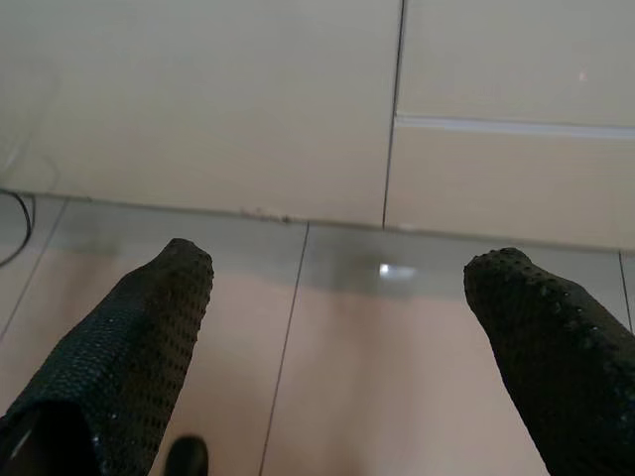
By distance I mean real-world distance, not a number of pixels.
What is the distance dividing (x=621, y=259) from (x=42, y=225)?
1.146 metres

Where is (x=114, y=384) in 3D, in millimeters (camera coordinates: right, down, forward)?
(-29, 22, 57)

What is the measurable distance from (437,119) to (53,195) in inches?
33.39

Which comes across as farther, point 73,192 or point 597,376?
point 73,192

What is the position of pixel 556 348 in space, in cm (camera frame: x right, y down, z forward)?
(4.1, 2.0, 6.8)

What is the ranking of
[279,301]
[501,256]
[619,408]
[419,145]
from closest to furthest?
[619,408]
[501,256]
[419,145]
[279,301]

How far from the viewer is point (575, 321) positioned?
2.57 inches

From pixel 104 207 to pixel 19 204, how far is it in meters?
0.221

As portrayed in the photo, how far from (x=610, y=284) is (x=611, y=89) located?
425 mm

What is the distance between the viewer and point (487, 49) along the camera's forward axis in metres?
0.338

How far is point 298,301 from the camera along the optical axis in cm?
71.5

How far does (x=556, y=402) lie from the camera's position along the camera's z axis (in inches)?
2.68

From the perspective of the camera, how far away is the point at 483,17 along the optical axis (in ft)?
1.024

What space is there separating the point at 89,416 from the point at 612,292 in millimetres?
788

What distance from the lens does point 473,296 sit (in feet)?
0.325

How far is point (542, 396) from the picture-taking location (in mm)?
72

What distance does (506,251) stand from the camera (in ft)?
0.304

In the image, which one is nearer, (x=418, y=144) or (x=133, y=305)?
(x=133, y=305)

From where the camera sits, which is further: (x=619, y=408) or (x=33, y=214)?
(x=33, y=214)

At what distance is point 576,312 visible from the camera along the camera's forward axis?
0.219 ft

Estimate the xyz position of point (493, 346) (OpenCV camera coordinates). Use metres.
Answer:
(0.041, 0.026, 0.091)

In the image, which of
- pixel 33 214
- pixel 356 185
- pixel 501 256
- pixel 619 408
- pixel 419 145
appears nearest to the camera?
pixel 619 408

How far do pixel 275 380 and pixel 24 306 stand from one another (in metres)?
0.553
